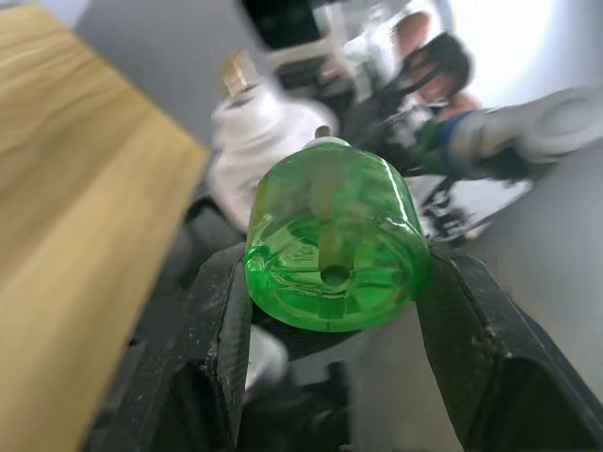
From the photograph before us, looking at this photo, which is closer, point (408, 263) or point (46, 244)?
point (408, 263)

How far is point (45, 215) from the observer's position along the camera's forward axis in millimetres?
328

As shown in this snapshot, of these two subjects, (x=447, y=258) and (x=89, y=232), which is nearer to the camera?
(x=447, y=258)

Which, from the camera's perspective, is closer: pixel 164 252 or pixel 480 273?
pixel 480 273

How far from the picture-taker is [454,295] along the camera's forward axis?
7.3cm

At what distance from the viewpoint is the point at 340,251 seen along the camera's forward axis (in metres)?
0.081

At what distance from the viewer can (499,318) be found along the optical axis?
0.208ft

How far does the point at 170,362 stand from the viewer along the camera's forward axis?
5.9 centimetres

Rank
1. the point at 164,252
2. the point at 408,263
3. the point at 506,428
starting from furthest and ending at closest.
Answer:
the point at 164,252
the point at 408,263
the point at 506,428

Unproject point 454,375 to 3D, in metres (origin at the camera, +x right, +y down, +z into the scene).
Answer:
(0.030, 0.029, 0.072)

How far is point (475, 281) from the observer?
72 millimetres

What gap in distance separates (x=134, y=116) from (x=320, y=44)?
379 mm

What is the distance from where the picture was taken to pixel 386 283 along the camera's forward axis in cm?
8.7

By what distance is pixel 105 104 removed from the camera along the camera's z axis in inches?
18.58

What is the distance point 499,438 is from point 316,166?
6.6 cm

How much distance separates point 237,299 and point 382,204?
0.037m

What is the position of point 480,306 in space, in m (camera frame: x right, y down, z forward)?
(0.032, 0.015, 0.066)

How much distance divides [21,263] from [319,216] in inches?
12.14

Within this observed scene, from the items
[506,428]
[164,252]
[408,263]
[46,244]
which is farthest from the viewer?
[164,252]

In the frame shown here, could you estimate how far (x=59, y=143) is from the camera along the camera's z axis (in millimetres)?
384

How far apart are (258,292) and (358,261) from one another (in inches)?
0.99

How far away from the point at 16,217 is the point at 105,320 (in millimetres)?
111

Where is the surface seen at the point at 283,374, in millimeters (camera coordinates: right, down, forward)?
(-17, 159, 398)
